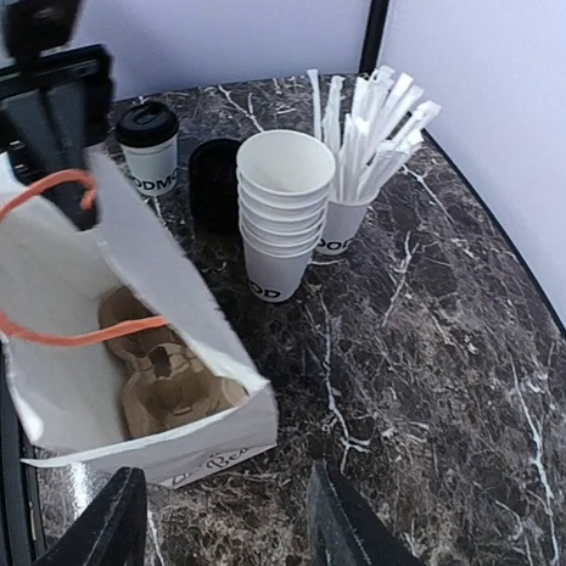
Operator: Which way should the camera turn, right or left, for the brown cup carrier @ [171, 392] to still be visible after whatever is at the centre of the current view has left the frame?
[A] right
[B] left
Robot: [B] left
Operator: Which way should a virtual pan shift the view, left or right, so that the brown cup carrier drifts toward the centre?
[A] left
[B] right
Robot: [A] left
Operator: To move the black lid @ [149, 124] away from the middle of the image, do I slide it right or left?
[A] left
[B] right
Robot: [A] left
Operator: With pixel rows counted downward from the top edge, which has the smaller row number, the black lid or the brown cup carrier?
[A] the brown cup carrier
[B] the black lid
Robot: [B] the black lid
